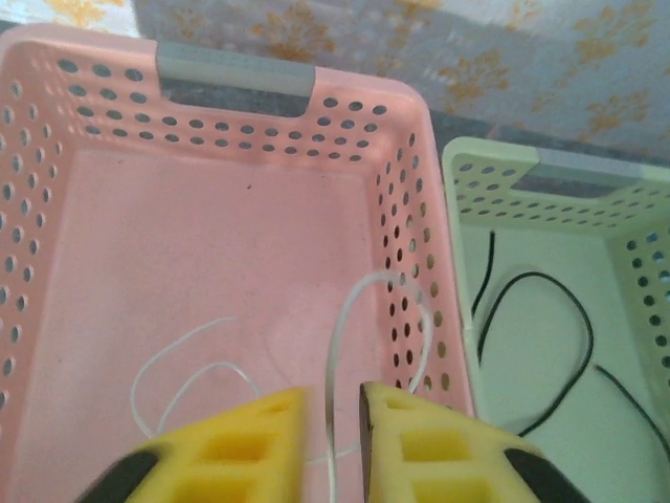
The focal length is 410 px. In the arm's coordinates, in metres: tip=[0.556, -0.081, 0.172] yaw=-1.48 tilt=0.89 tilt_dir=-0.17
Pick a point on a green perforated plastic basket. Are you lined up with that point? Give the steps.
Green perforated plastic basket: at (580, 219)
Spot straight below the gripper: (256, 415)
Gap right in the picture ≈ 0.229 m
Gap up in the picture ≈ 0.138 m
Picture right, in the arm's axes = (cos(yaw), sin(yaw)) = (cos(-1.48), sin(-1.48)) = (0.091, -0.996)
Picture up, in the arm's axes = (-sin(yaw), cos(yaw)) = (0.996, 0.091)
Move = gap right × picture right + gap up × picture up = 0.229 × (0.091, -0.996) + 0.138 × (0.996, 0.091) = (0.158, -0.216) m
Target = tip + move = (0.556, -0.081) + (0.158, -0.216) = (0.714, -0.297) m
Length of the move = √(0.158² + (-0.216)²) = 0.268 m
Lined up (within 0.02 m)? 0.268 ≥ 0.02, so no
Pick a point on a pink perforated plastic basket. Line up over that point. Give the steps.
Pink perforated plastic basket: at (159, 217)
Spot straight below the gripper: (256, 415)
Gap right in the picture ≈ -0.067 m
Gap up in the picture ≈ 0.113 m
Picture right, in the arm's axes = (cos(yaw), sin(yaw)) = (cos(-1.48), sin(-1.48)) = (0.091, -0.996)
Picture up, in the arm's axes = (-sin(yaw), cos(yaw)) = (0.996, 0.091)
Move = gap right × picture right + gap up × picture up = -0.067 × (0.091, -0.996) + 0.113 × (0.996, 0.091) = (0.106, 0.077) m
Target = tip + move = (0.556, -0.081) + (0.106, 0.077) = (0.662, -0.004) m
Length of the move = √(0.106² + 0.077²) = 0.131 m
Lined up to begin with (within 0.02 m)? 0.131 ≥ 0.02, so no
